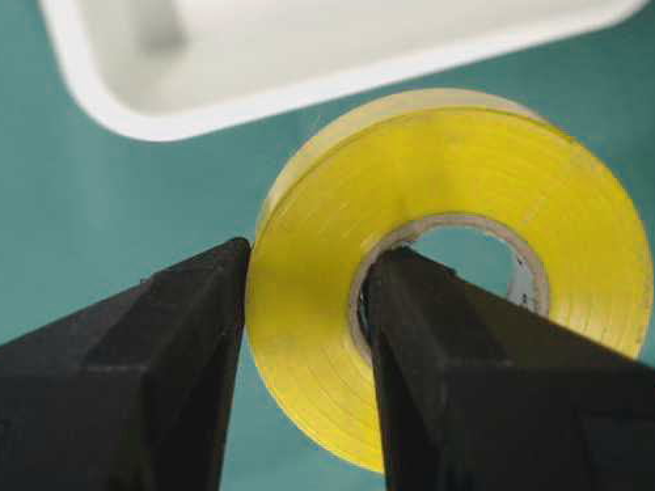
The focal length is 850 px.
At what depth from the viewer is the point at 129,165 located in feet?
1.114

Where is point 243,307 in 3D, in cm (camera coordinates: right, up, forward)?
(-1.5, -1.1, 14.6)

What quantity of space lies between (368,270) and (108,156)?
8.59 inches

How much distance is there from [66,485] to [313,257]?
70 mm

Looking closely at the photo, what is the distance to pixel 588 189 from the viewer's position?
139 mm

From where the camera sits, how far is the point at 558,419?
81 millimetres

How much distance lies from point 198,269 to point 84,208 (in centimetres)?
22.6

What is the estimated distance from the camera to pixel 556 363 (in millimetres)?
91

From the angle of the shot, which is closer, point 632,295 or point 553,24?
point 632,295

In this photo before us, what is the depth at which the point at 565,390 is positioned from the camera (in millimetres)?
84

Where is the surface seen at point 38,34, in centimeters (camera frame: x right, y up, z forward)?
(-10.7, 7.8, 31.4)

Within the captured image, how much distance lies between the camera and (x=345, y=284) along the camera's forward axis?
143 millimetres

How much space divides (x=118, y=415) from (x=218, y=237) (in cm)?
27.7

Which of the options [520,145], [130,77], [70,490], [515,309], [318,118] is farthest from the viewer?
[318,118]

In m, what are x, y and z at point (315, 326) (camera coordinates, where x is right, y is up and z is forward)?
(-0.002, -0.014, 0.147)

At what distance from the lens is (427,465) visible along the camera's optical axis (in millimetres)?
117

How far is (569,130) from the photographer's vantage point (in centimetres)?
36.2

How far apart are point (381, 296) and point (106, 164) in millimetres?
229

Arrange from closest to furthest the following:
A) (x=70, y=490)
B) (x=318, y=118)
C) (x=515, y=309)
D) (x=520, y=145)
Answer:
(x=70, y=490), (x=515, y=309), (x=520, y=145), (x=318, y=118)

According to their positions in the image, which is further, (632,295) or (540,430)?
(632,295)

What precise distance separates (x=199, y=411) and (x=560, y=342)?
0.190 ft

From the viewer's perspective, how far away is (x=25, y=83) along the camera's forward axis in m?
0.319
